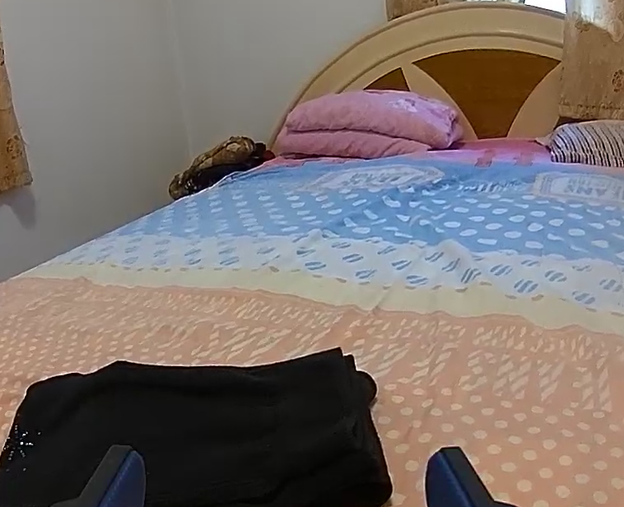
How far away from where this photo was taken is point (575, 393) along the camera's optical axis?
0.348 metres

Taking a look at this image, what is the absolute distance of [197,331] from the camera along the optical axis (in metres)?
0.543

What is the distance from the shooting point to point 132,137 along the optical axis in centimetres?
212.6

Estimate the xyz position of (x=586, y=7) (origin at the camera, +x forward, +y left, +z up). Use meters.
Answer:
(1.482, -0.982, 0.913)

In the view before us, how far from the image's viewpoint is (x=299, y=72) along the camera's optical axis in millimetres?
2114

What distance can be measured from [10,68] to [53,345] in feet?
4.886

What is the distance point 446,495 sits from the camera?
3.71 inches

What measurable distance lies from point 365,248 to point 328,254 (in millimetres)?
59

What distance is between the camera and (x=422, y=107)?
1607 mm

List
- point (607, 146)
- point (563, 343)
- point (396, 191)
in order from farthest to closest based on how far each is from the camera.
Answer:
point (607, 146) > point (396, 191) > point (563, 343)

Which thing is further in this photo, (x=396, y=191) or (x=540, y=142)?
(x=540, y=142)

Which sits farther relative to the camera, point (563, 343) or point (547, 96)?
point (547, 96)

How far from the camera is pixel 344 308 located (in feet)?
1.847

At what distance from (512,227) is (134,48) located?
6.352 feet

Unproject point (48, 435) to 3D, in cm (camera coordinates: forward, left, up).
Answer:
(34.3, 20.8, -13.9)

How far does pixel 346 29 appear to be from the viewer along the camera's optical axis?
6.487 feet

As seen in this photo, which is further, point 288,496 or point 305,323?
point 305,323

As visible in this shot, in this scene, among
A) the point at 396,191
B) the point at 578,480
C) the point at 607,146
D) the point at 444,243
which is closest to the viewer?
the point at 578,480

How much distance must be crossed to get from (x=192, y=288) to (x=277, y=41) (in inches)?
69.06

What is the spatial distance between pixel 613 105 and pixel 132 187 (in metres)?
1.970

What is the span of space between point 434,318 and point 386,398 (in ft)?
0.517

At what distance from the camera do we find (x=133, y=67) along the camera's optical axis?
2.097 m

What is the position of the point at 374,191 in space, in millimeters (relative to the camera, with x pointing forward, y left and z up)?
(1108, -136, 138)
